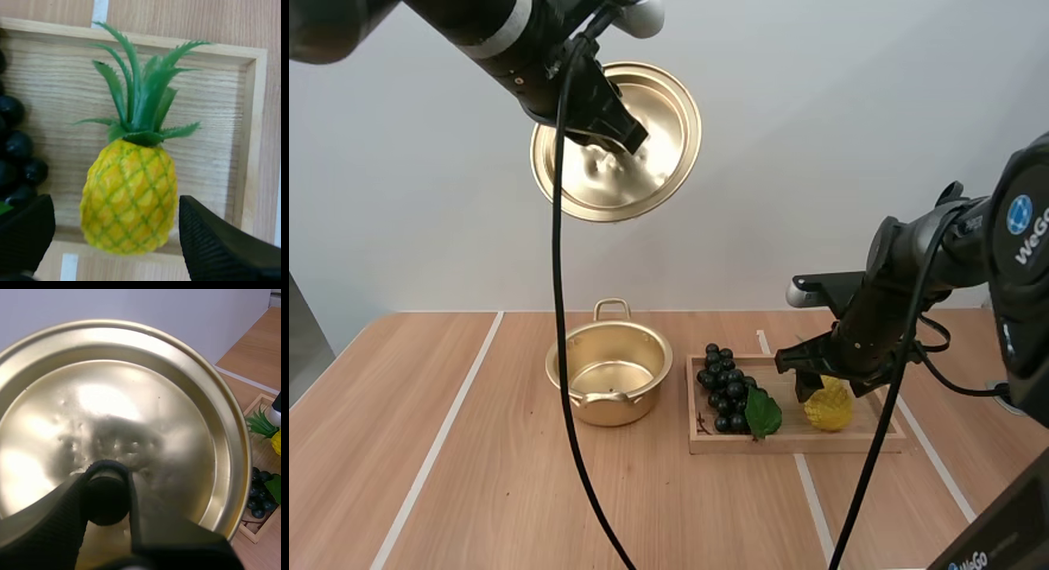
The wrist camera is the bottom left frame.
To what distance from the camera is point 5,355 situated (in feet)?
0.50

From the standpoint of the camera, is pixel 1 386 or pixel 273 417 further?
pixel 273 417

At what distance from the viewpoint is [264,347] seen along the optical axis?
1.962ft

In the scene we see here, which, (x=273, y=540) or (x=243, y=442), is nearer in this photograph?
(x=243, y=442)

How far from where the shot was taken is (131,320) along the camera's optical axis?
0.36 metres

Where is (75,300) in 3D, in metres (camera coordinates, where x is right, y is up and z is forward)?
(-0.082, 0.163, 0.283)

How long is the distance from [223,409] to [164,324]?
11.85 inches

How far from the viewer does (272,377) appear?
546 millimetres

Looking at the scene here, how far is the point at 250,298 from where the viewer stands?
1.887ft

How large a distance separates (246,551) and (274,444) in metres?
0.19

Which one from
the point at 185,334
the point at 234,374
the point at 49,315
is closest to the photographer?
the point at 49,315

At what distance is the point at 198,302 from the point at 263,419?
263mm

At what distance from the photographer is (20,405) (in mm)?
164

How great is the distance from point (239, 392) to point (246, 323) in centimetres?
22.0

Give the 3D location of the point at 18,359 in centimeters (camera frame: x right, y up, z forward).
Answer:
(-8.5, 4.9, 15.6)

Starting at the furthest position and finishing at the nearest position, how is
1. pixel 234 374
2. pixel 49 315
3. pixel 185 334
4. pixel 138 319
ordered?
pixel 234 374 > pixel 185 334 > pixel 138 319 > pixel 49 315

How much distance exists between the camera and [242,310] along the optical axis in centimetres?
58.2

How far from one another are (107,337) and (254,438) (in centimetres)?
41.3

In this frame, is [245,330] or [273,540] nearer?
[273,540]

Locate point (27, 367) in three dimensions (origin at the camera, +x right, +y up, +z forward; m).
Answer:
(-0.080, 0.044, 0.158)

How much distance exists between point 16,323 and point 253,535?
0.46m

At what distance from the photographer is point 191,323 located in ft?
1.55

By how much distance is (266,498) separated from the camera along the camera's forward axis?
1.248ft
